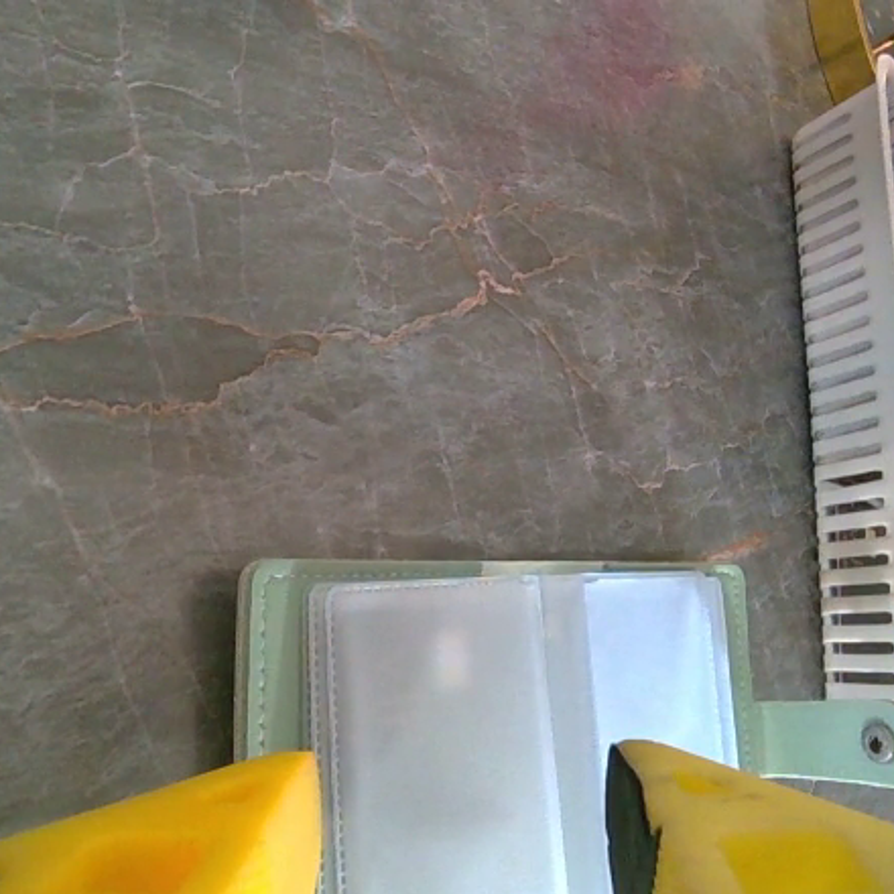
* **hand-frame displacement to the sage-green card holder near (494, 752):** Right 7 mm / down 43 mm / forward 50 mm
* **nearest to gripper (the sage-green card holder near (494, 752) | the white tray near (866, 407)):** The sage-green card holder
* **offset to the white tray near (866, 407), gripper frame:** Right 141 mm / down 23 mm / forward 196 mm
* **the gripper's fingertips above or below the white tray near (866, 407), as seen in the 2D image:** Below
